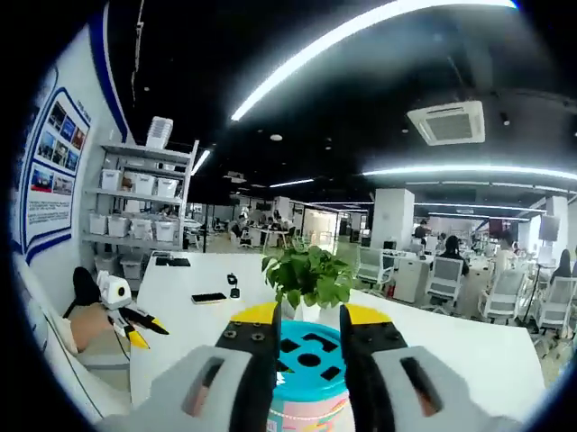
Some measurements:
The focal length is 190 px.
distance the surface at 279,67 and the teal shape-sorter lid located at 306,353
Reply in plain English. The direct distance between the surface at 279,67 and the teal shape-sorter lid located at 306,353 works out to 2.15 metres.
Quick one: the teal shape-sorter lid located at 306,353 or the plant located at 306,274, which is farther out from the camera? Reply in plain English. Given the plant located at 306,274 and the teal shape-sorter lid located at 306,353, the farther one from the lens is the plant.
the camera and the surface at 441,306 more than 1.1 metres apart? yes
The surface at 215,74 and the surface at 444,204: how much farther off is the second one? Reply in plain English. The additional distance from the camera to the surface at 444,204, beyond the surface at 215,74, is 3.36 metres.
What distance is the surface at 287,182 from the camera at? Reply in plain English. The surface at 287,182 sits 5.84 metres from the camera.
